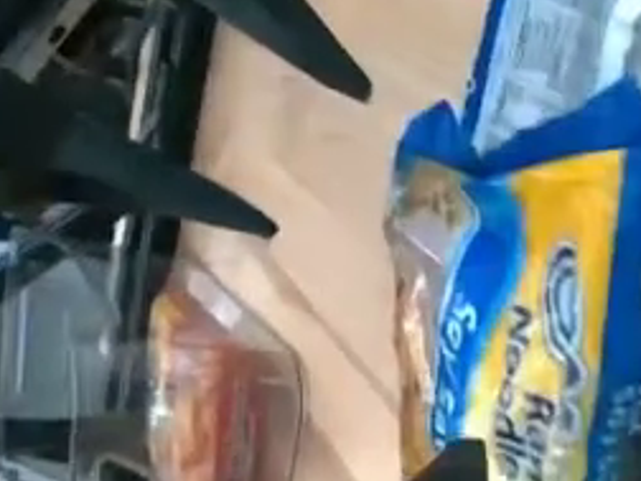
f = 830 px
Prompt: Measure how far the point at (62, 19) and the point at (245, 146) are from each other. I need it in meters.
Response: 0.274

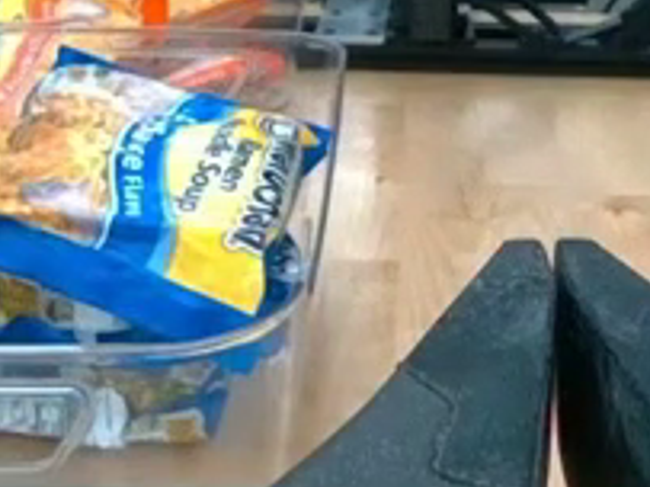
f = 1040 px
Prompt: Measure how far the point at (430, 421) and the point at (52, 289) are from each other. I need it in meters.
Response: 0.272

